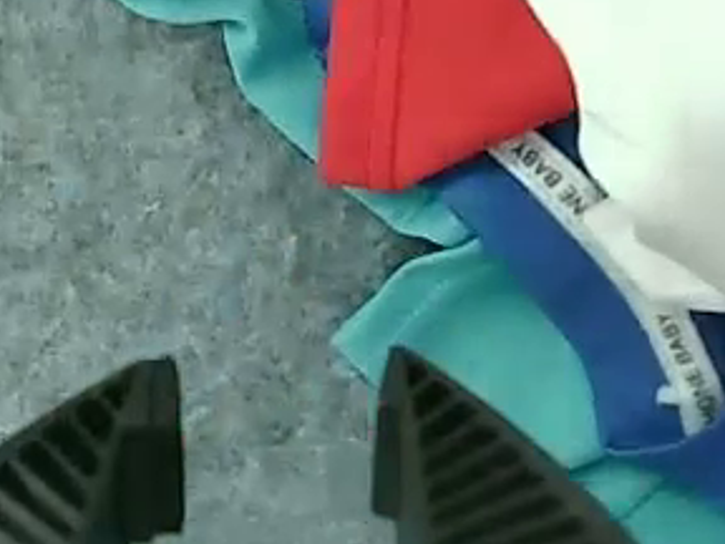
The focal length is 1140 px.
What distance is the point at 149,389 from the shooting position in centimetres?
12.6

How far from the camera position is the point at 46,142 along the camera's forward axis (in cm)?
23.7

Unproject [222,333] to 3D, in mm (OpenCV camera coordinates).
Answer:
(-30, 14, 249)

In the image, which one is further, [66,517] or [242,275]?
[242,275]

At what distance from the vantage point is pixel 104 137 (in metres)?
0.239

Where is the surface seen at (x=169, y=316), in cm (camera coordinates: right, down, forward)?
(-4.2, 1.0, 24.7)

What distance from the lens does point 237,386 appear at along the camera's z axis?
25.1 centimetres

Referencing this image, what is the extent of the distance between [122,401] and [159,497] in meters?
0.011

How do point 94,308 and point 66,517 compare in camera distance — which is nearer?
point 66,517

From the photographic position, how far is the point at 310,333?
9.87 inches

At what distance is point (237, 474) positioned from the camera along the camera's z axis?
25.5 cm

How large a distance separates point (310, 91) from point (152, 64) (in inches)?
1.38

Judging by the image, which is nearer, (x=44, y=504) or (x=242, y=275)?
(x=44, y=504)

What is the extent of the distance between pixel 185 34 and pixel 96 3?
0.065 feet

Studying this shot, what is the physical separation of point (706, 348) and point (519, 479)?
0.090 m

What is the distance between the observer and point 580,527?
0.376ft

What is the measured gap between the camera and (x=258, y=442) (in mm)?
254

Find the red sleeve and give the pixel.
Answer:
(426, 21)
